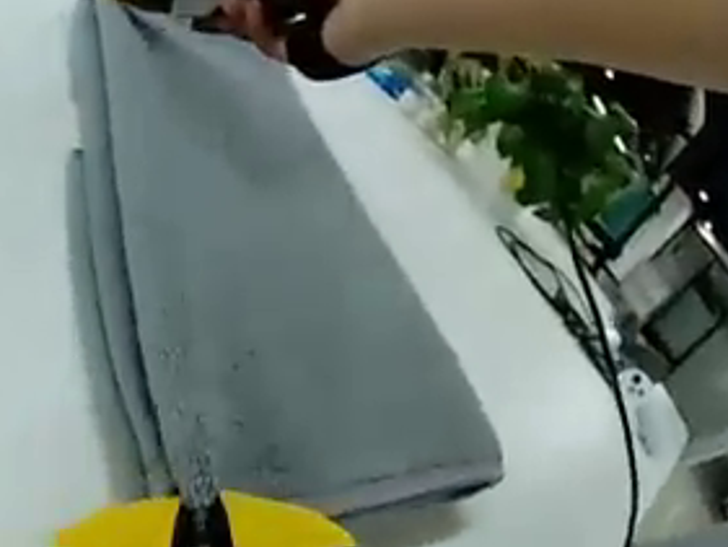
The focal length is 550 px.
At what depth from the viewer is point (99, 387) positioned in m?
0.14

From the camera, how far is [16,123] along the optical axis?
18.1cm

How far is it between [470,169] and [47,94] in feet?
3.05

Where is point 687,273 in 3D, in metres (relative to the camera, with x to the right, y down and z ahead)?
(3.832, 0.050, 5.593)

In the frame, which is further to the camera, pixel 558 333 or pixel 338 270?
pixel 558 333

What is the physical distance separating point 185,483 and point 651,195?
6.802 ft

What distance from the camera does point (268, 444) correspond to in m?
0.14

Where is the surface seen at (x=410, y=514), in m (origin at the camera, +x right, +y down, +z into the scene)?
(0.023, 0.096, 0.207)

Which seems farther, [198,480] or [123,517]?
[198,480]

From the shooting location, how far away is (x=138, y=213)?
176mm

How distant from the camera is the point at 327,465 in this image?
0.506 feet

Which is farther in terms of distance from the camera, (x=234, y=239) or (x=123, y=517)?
(x=234, y=239)

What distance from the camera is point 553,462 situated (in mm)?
368

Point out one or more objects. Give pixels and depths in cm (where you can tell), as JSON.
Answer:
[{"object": "dark cable", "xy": [628, 447]}, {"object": "green plant", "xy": [555, 128], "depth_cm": 82.8}, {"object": "grey towel", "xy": [255, 281], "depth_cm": 19.4}]

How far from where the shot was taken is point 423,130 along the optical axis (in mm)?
1008

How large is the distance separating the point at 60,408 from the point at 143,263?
0.06 metres

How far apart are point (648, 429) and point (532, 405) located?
0.44 metres

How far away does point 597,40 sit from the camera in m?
0.19
